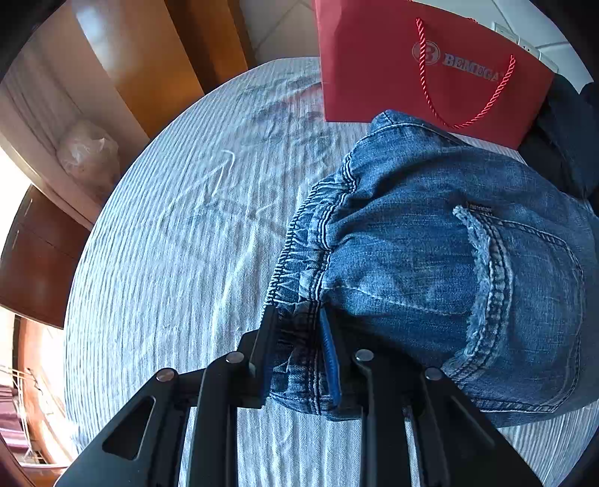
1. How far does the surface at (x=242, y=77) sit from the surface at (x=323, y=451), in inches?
~18.8 inches
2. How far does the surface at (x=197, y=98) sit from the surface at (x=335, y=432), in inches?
~26.6 inches
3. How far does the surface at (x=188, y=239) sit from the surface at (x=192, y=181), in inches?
~2.6 inches
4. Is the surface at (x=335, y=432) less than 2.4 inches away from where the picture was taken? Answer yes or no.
no
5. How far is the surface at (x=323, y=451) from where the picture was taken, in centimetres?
~10.3 centimetres
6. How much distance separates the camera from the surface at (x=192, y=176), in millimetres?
~205 millimetres
